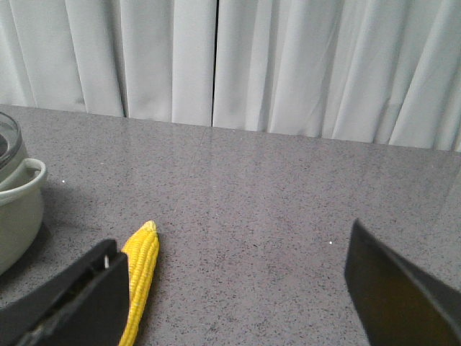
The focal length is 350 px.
The remaining forward travel before the fingers are even with the lid is 30.3 cm.
Measured against the claw, the lid lies left.
